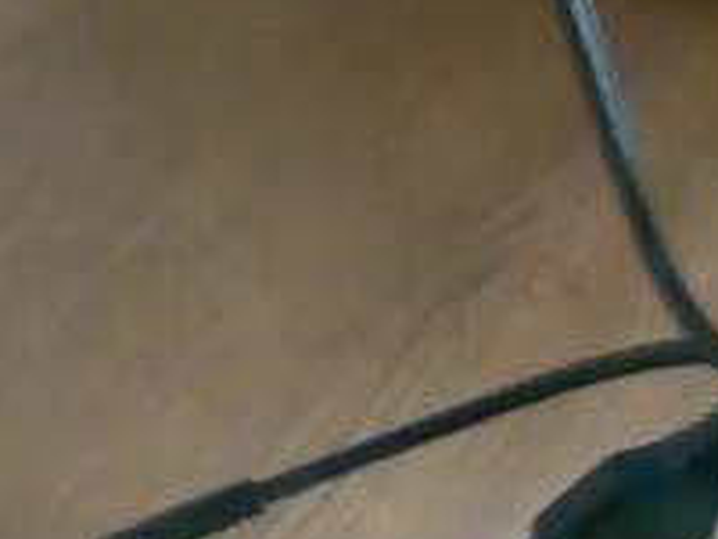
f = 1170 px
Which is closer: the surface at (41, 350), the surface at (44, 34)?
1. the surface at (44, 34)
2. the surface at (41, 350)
2
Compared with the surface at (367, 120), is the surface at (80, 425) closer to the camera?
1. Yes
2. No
1
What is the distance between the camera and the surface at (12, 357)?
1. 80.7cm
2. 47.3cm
2
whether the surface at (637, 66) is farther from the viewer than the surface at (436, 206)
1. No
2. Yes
2
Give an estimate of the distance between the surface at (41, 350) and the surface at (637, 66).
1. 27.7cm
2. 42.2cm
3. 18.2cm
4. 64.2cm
2
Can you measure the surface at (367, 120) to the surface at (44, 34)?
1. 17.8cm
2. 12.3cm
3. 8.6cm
1
